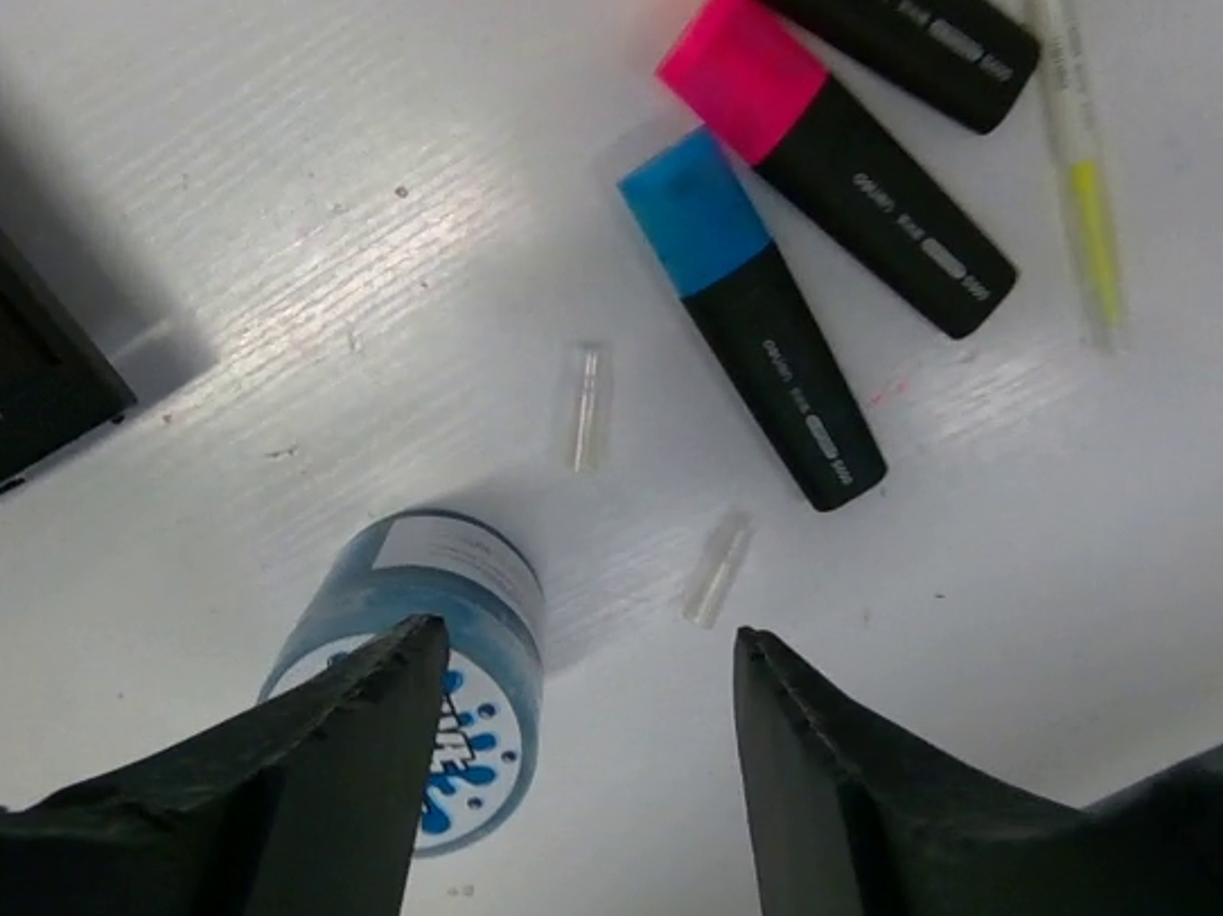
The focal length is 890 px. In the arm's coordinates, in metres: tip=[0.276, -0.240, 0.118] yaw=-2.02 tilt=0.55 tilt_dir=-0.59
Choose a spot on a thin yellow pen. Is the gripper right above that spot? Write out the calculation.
Thin yellow pen: at (1104, 280)
Spot straight below the gripper: (569, 475)
Gap right in the picture ≈ 0.145 m
Gap up in the picture ≈ 0.054 m
Picture right, in the arm's axes = (cos(yaw), sin(yaw)) = (cos(-2.02), sin(-2.02)) = (-0.434, -0.901)
Picture up, in the arm's axes = (-sin(yaw), cos(yaw)) = (0.901, -0.434)
Move = gap right * picture right + gap up * picture up = 0.145 * (-0.434, -0.901) + 0.054 * (0.901, -0.434) = (-0.014, -0.154) m
Target = tip + move = (0.276, -0.240) + (-0.014, -0.154) = (0.262, -0.394) m
Length of the move = sqrt((-0.014)^2 + (-0.154)^2) = 0.155 m
Lined up (within 0.02 m)? 0.155 >= 0.02, so no
